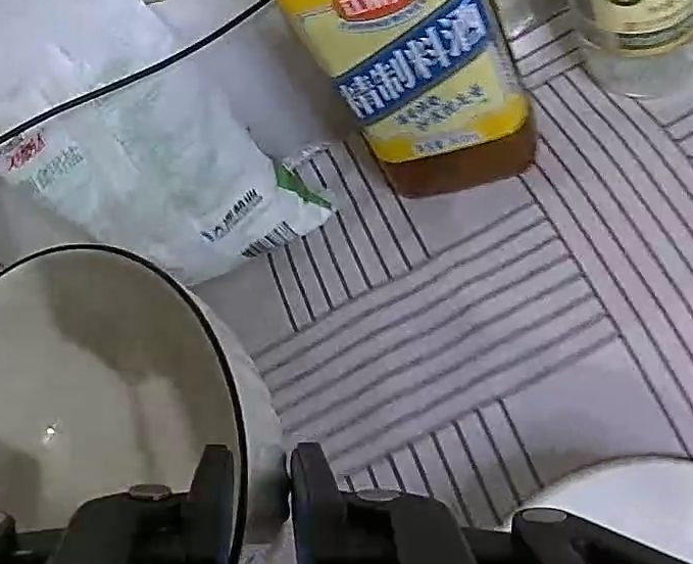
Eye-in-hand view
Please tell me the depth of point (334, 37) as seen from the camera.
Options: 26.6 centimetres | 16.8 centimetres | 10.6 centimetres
26.6 centimetres
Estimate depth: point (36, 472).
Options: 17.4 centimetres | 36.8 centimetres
17.4 centimetres
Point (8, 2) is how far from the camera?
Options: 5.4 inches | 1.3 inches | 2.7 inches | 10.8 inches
10.8 inches
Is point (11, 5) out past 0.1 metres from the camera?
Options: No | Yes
Yes
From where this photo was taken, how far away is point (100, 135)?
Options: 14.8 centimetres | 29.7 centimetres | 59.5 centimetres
29.7 centimetres
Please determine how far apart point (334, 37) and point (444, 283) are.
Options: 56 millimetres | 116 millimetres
116 millimetres
